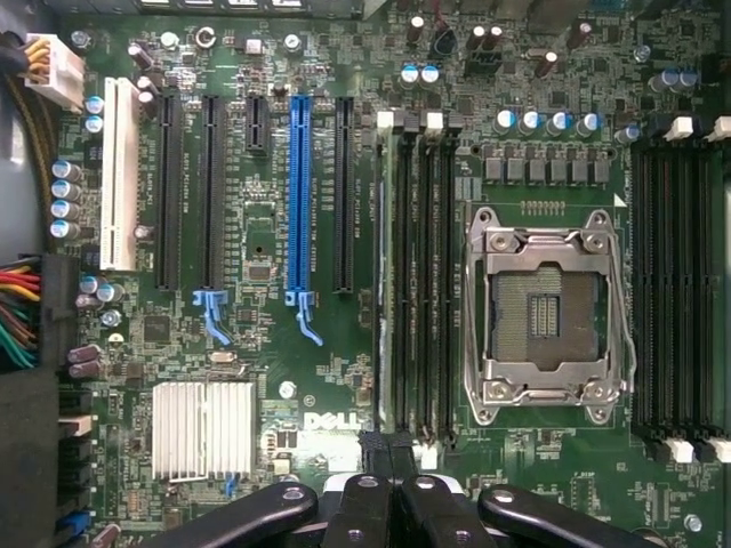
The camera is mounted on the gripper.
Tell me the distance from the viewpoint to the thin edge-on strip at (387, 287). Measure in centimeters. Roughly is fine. Approximately 21 cm.
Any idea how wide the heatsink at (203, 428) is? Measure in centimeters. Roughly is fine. Best guess: 5 cm.
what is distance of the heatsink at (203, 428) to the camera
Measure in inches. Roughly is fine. The camera is 8 in from the heatsink at (203, 428).
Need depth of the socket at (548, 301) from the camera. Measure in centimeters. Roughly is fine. Looks like 22 cm.
